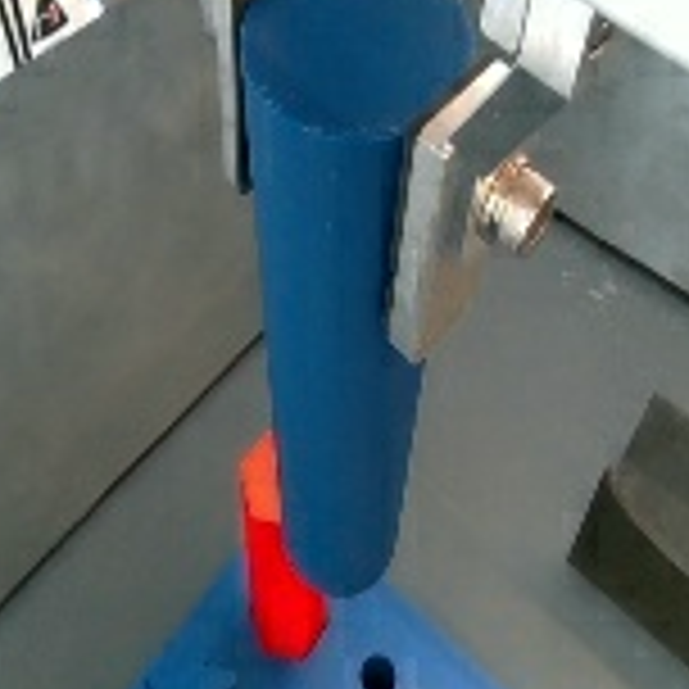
Tell me the distance from the viewpoint to the spot at pixel (315, 38). In centimetres, please. Answer: Approximately 12.8 centimeters.
Tell me the distance from the viewpoint to the spot at pixel (605, 559). In centimetres, please. Answer: Approximately 44.4 centimeters.
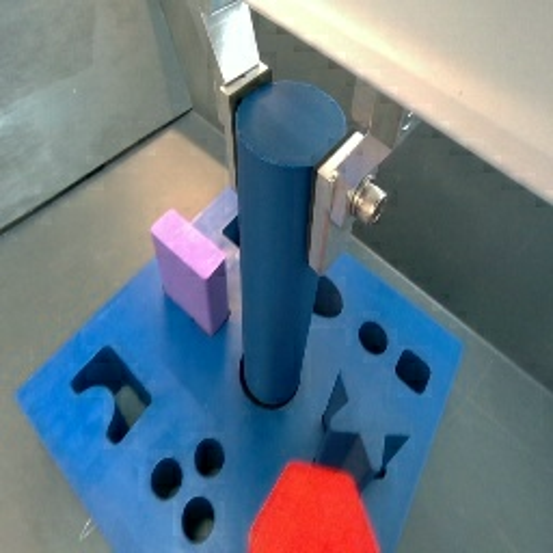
Tell me the distance from the viewpoint to the spot at pixel (63, 61). In centimetres, please. Answer: Approximately 38.1 centimeters.
Tell me the distance from the viewpoint to the spot at pixel (379, 143). In centimetres, please. Answer: Approximately 10.8 centimeters.
